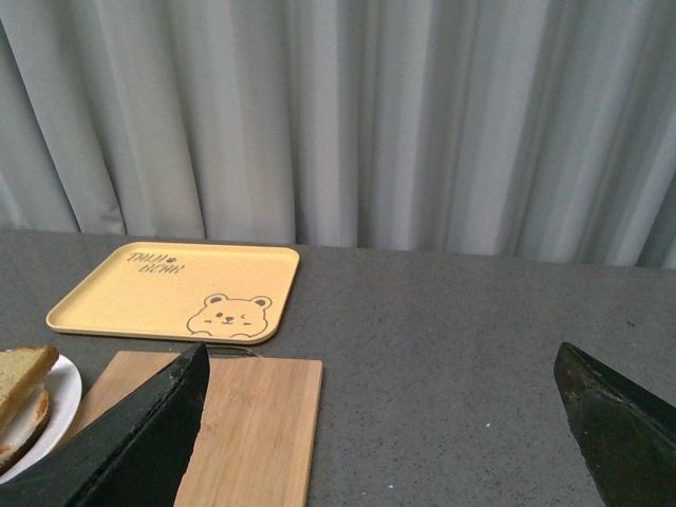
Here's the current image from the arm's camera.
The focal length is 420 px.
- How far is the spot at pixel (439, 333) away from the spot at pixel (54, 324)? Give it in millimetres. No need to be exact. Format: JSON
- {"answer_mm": 501}
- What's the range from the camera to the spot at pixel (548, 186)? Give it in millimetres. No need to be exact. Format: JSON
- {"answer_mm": 680}
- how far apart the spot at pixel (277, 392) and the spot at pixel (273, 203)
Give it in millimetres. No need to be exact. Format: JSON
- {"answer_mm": 356}
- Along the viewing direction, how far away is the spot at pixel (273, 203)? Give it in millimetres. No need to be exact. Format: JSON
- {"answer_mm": 702}
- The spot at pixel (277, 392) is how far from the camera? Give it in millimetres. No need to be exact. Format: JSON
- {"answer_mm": 435}
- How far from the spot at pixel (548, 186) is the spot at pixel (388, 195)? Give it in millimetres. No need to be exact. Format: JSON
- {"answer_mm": 260}
